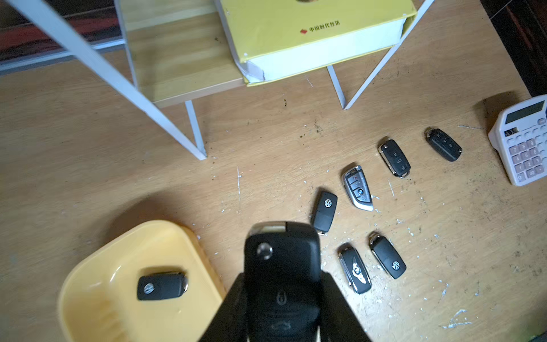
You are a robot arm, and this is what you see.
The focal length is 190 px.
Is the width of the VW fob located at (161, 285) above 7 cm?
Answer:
no
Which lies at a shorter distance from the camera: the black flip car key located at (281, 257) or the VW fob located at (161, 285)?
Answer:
the black flip car key
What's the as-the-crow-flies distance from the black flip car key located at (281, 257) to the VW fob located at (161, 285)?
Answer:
29.6 cm
